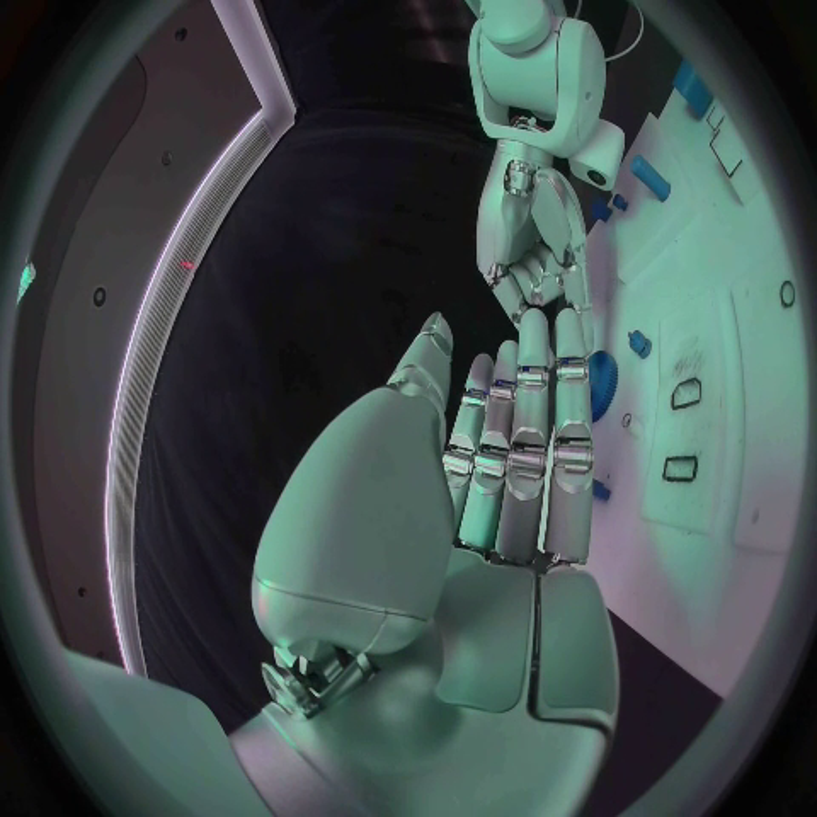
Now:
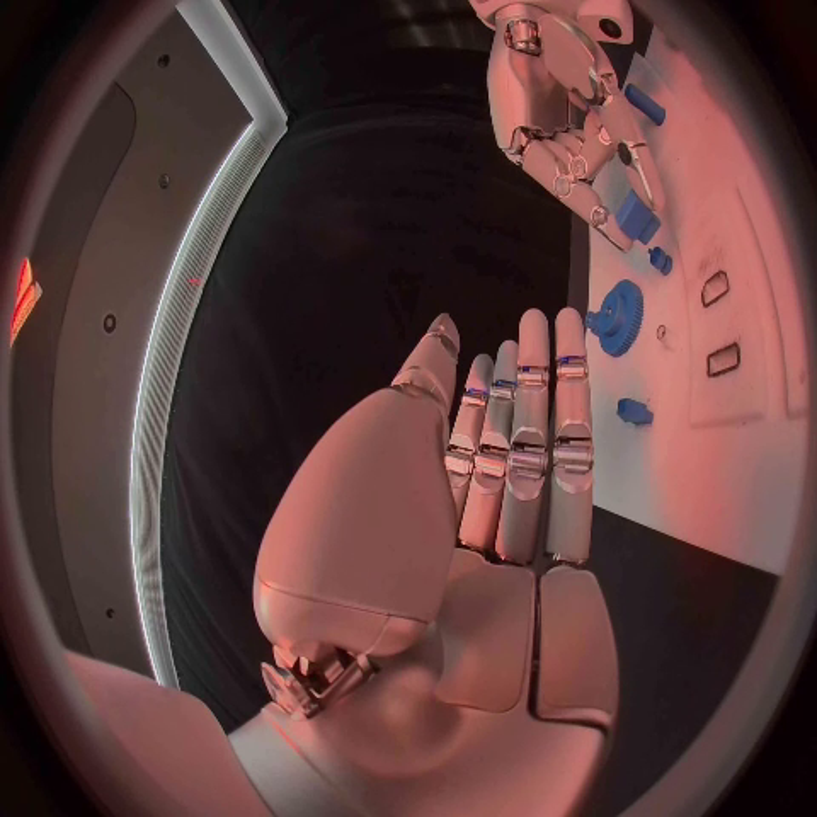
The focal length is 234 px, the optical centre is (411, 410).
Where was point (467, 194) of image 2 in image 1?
[465, 219]
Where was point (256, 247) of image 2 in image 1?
[252, 239]
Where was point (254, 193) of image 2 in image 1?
[256, 182]
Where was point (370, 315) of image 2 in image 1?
[358, 328]
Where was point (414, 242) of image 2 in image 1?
[409, 260]
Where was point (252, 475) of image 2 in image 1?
[231, 470]
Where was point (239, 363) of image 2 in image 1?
[225, 355]
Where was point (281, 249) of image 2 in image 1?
[277, 246]
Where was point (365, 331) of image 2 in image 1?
[352, 343]
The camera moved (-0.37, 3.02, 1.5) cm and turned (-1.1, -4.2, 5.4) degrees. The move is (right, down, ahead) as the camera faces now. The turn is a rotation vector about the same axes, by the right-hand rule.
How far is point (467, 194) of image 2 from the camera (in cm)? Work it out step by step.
Same point in image 1: (465, 219)
Lens distortion: too large to triangulate
Depth by eye ≈ 68.0 cm
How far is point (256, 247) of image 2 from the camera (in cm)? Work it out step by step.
Same point in image 1: (252, 239)
Lens distortion: too large to triangulate
Depth by eye ≈ 82.1 cm
